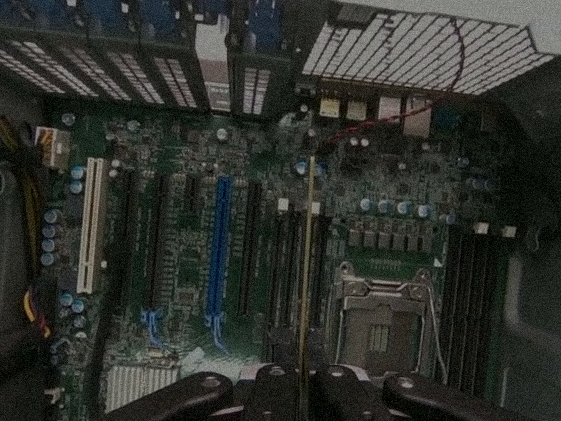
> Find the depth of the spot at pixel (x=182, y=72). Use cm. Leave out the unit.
19.3
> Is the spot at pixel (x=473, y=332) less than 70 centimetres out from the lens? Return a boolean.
True
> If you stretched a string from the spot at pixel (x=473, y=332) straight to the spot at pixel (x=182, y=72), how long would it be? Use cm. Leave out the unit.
25.7
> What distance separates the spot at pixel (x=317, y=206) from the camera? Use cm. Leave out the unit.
25.9
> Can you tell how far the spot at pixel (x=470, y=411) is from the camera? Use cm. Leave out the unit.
8.8
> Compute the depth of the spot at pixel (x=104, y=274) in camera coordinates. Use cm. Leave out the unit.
26.2
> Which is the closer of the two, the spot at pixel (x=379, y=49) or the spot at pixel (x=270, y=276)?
spot at pixel (x=379, y=49)
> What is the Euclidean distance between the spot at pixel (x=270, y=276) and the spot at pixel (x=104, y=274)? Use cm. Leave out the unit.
11.0
